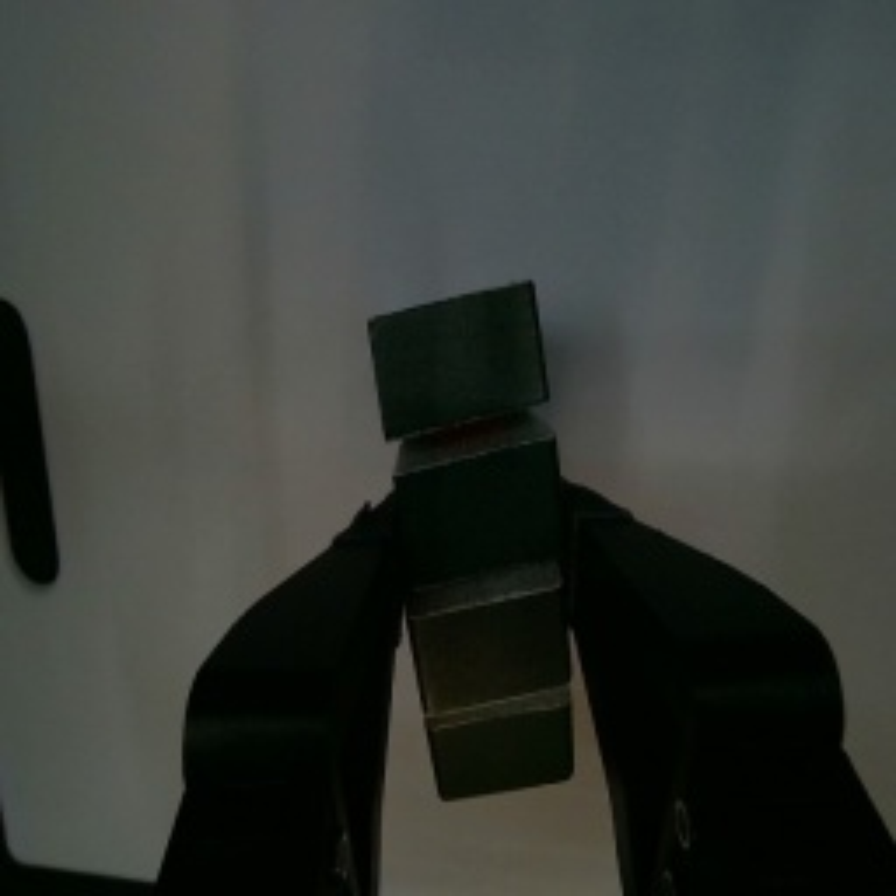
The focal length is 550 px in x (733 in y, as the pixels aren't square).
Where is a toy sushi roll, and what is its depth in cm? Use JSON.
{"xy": [460, 365], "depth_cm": 11.6}
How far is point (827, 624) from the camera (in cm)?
18.6
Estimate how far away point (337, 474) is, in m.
0.197
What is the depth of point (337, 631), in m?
0.082
